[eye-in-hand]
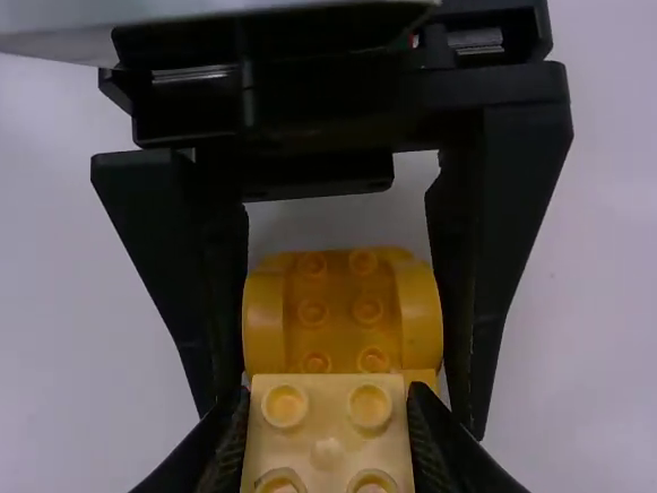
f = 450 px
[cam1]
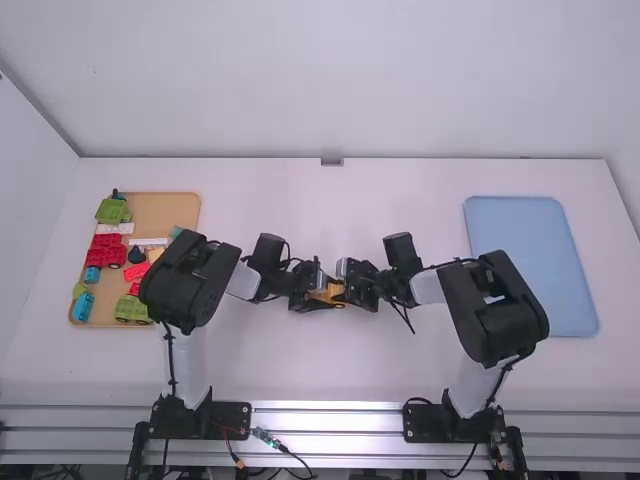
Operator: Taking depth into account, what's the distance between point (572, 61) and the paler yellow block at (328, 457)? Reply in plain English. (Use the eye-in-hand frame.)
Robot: Point (572, 61) and the paler yellow block at (328, 457) are 9.4 inches apart.
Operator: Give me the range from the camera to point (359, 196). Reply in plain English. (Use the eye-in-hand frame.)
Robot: From where the picture was taken, point (359, 196) is about 7.3 inches away.
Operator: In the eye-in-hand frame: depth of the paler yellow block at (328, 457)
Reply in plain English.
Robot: Seen from the camera, the paler yellow block at (328, 457) lies at a depth of 3.3 inches.
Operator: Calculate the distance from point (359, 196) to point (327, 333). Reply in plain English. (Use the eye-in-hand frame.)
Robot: distance from point (359, 196) to point (327, 333) is roughly 3.3 inches
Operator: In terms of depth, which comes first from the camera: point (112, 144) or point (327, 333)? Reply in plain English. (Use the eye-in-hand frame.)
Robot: Of point (112, 144) and point (327, 333), the lower depth value goes to point (327, 333).
